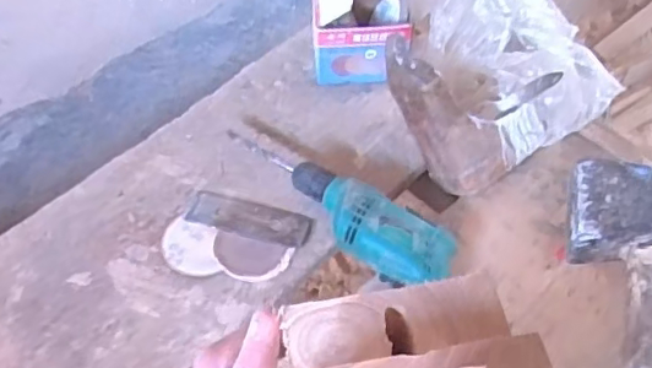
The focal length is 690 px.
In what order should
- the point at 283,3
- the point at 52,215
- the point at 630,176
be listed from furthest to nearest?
the point at 283,3
the point at 52,215
the point at 630,176

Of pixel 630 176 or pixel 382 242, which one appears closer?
pixel 630 176

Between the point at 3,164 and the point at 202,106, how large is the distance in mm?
287

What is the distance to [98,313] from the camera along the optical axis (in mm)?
790

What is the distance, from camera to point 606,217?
0.314m

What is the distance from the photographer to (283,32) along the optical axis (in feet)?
3.808

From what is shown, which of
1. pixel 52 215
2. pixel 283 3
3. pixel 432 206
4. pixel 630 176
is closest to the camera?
pixel 630 176

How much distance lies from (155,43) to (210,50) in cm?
10.9

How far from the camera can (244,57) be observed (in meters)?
1.146

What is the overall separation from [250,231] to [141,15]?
347 millimetres

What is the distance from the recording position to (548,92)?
883 millimetres

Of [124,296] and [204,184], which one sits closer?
[124,296]

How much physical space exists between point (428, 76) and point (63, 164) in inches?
22.51

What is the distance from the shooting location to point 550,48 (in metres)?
0.889

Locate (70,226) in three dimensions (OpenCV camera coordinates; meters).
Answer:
(-0.319, 0.053, 0.857)

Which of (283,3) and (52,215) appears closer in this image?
(52,215)

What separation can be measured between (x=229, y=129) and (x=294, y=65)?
16.3cm

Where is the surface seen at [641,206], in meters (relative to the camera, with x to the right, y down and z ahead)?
(0.144, 0.010, 0.313)

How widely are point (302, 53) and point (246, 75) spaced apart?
9.2 cm

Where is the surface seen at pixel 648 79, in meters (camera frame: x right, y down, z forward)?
(0.897, -0.291, 1.906)

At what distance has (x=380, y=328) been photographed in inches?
12.09

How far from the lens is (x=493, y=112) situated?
3.000 ft

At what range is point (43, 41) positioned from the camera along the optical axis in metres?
0.865
